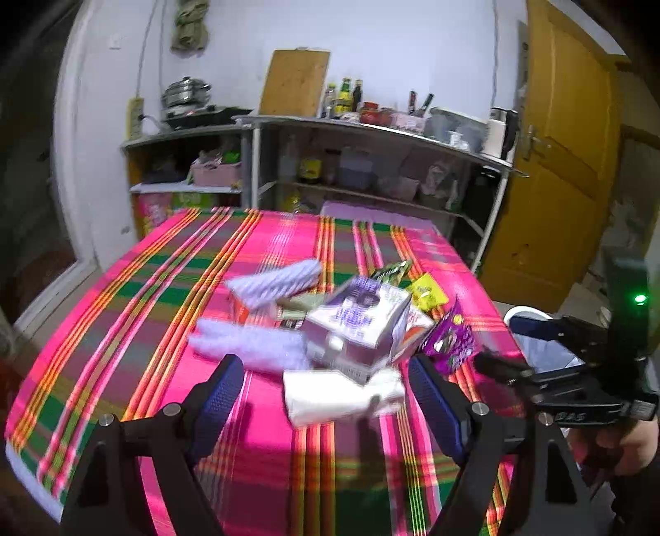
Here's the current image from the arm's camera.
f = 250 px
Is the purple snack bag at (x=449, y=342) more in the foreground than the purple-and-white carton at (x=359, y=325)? no
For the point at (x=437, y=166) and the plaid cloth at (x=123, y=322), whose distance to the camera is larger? The point at (x=437, y=166) is deeper.
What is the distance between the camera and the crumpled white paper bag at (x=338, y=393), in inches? The camera is 6.4 in from the crumpled white paper bag at (x=338, y=393).
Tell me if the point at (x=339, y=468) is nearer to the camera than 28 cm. yes
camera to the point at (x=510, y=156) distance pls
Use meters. Roughly 0.715 m from the viewpoint.
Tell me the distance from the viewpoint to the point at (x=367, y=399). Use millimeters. I'd say 164 mm.
